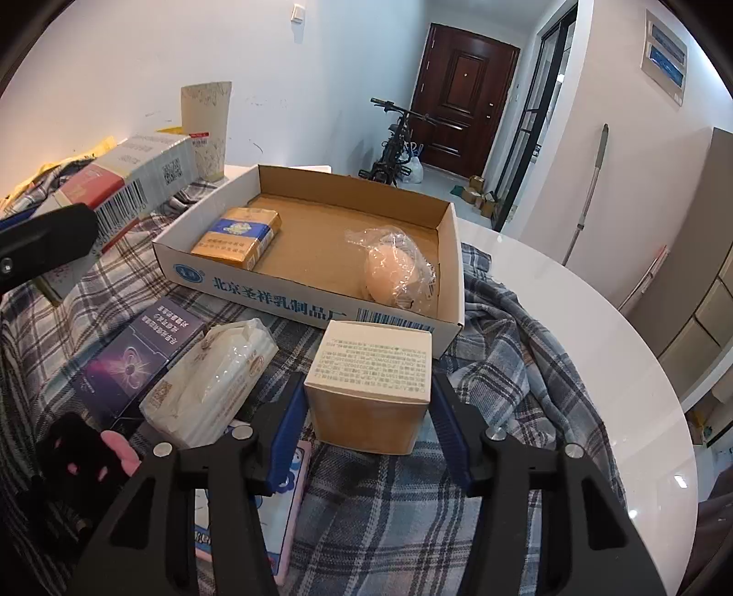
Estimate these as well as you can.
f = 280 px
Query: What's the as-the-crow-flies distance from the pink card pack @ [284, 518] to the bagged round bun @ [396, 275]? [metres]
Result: 0.154 metres
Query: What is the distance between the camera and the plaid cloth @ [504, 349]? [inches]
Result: 7.0 inches
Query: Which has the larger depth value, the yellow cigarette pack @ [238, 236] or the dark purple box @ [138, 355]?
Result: the yellow cigarette pack
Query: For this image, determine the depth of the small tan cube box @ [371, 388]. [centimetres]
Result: 10.3 centimetres
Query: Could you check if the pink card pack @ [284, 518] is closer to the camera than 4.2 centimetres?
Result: no
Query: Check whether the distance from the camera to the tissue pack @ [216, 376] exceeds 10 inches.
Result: no
